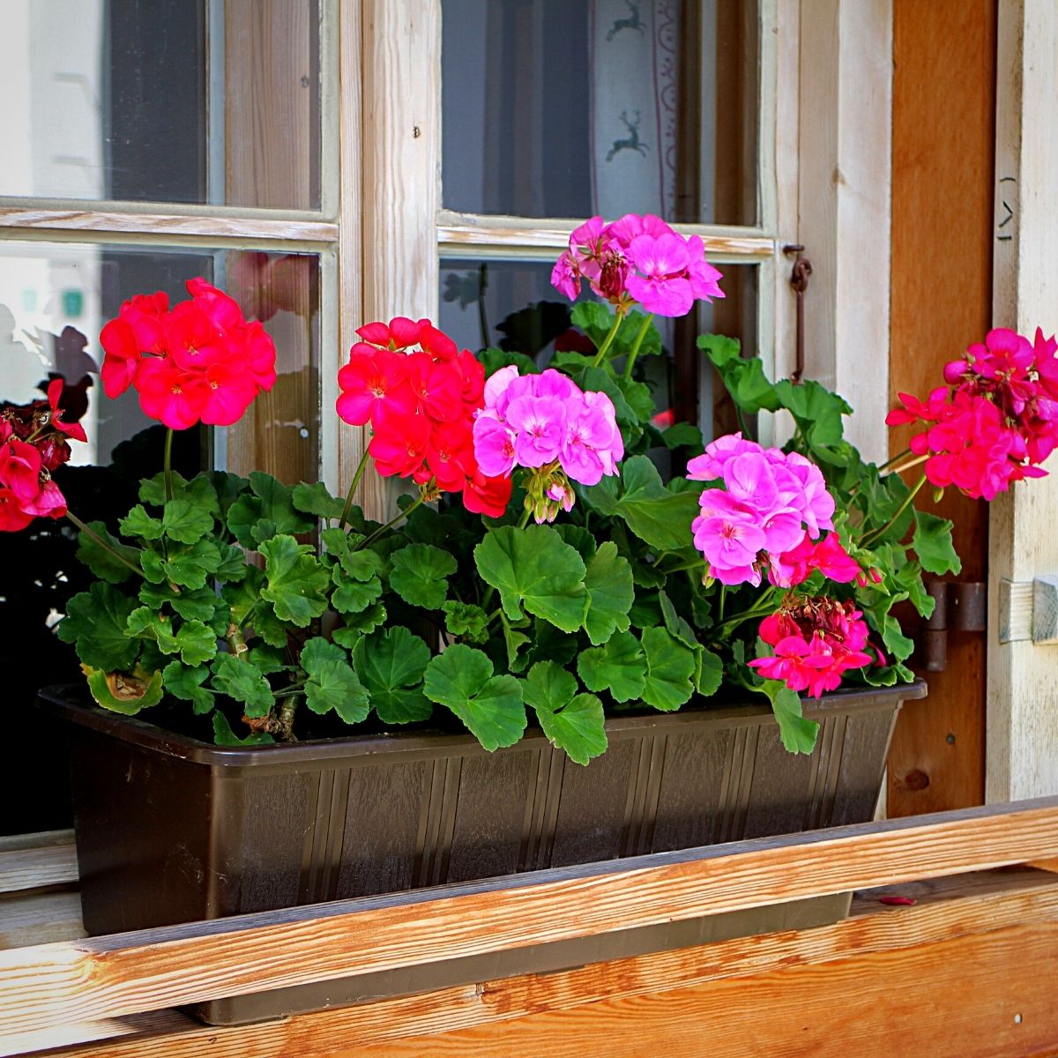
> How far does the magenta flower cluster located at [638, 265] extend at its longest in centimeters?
11 cm
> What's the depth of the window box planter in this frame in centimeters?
132 cm
